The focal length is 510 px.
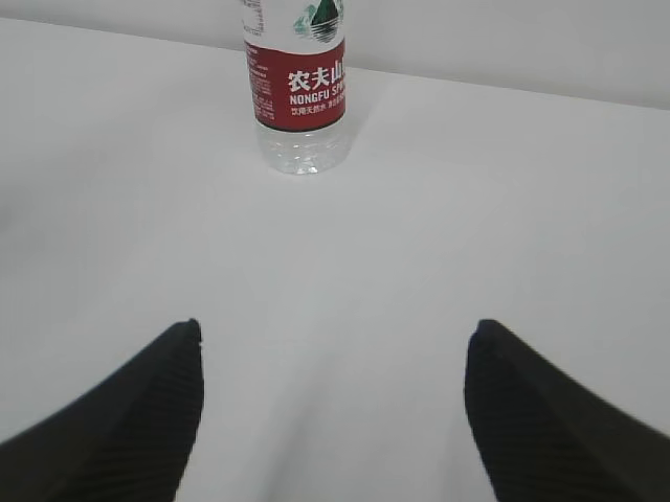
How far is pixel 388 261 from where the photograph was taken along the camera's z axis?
0.286 m

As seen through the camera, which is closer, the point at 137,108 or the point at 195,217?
the point at 195,217

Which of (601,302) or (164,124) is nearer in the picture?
(601,302)

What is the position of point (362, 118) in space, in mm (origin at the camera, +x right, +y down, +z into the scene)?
(20, -91, 413)

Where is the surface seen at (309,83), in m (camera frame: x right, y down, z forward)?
(-0.017, -0.090, 0.311)

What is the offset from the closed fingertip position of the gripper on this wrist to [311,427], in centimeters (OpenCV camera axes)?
(-0.9, 5.5, 9.1)

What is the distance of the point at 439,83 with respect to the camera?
0.456 meters

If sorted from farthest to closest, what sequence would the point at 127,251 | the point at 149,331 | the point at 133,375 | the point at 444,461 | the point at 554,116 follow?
1. the point at 554,116
2. the point at 127,251
3. the point at 149,331
4. the point at 444,461
5. the point at 133,375

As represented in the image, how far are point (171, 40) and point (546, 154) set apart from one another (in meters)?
0.421

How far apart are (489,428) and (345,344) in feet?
0.462

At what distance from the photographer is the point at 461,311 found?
10.14 inches

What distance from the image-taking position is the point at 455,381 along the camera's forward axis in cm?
22.7

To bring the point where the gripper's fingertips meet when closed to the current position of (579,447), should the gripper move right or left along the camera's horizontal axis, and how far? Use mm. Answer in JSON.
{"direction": "right", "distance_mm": 35}

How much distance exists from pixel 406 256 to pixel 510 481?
0.195m

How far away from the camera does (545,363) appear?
97 millimetres

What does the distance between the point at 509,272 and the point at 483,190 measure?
7.5 cm

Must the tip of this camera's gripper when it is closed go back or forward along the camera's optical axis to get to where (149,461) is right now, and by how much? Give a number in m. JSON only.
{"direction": "back", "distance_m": 0.033}

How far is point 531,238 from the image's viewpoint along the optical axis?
0.298 m

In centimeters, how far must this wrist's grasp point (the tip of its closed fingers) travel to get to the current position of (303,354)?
12.4

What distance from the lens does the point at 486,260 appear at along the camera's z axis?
28.4 cm

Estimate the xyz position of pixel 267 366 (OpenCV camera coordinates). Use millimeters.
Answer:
(-32, 62, 236)

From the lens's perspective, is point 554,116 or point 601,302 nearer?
point 601,302

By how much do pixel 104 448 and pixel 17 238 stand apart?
0.283 metres

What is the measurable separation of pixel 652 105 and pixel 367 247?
300 millimetres

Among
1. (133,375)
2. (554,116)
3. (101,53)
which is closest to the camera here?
(133,375)

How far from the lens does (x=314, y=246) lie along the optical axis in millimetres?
298

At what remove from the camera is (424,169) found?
0.355 metres
